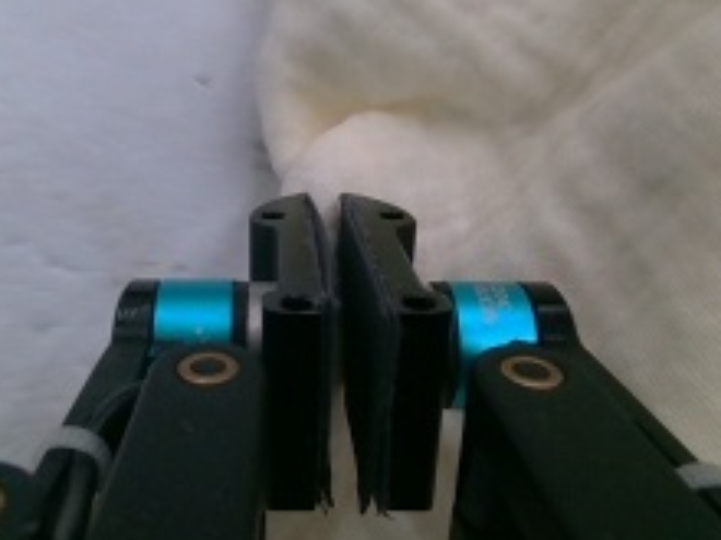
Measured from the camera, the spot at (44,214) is 11.6 centimeters away.
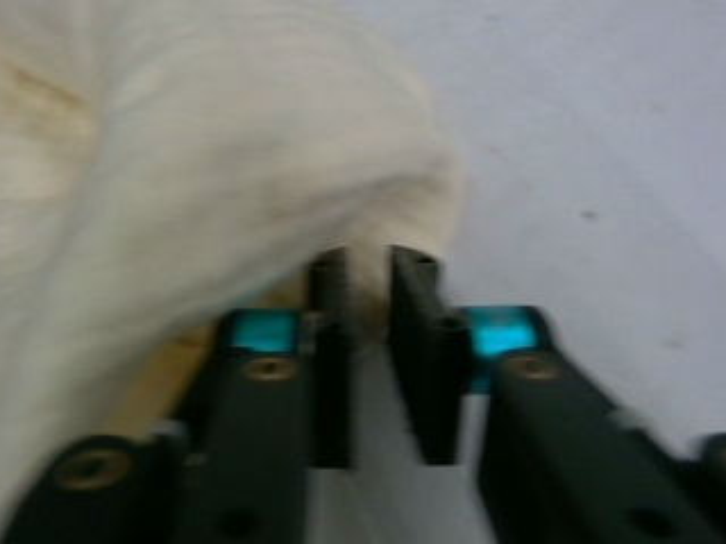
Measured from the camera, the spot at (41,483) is 5.1 centimeters away.
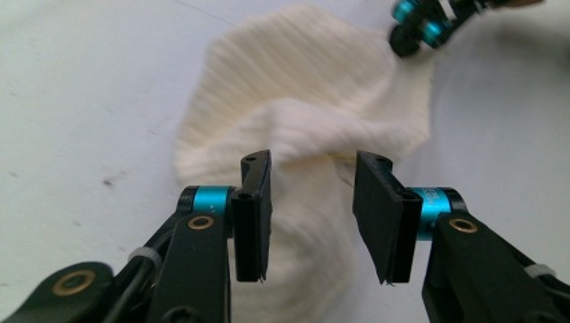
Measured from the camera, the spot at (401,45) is 21.5 centimeters away.
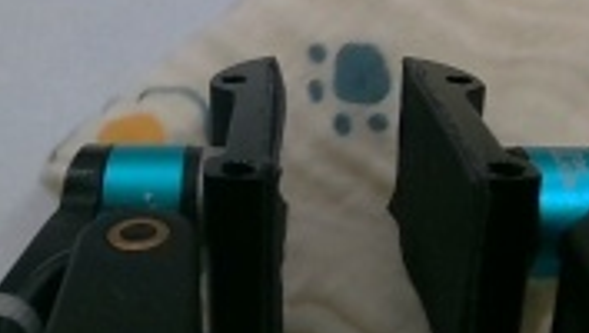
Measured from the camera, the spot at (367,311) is 9.4 centimeters away.
